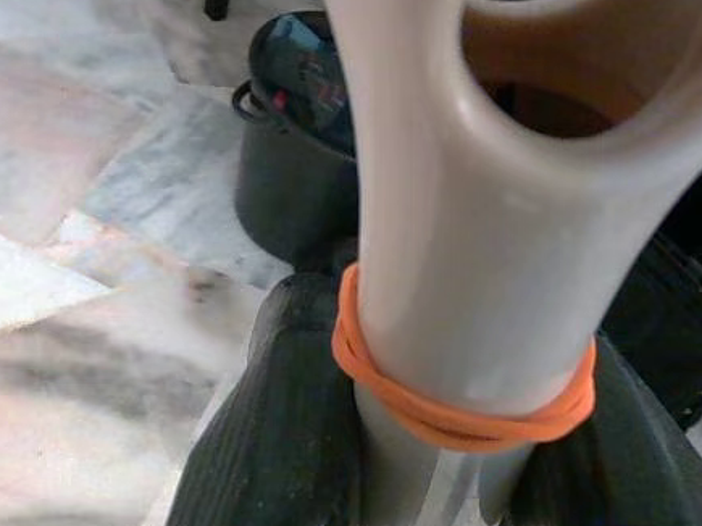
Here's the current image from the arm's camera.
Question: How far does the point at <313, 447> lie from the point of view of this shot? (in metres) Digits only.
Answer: 0.06

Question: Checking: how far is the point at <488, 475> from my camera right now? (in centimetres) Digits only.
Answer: 7

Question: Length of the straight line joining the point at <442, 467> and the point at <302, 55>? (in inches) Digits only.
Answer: 33

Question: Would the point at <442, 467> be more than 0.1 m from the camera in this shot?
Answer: no

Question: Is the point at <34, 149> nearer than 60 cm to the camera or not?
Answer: no

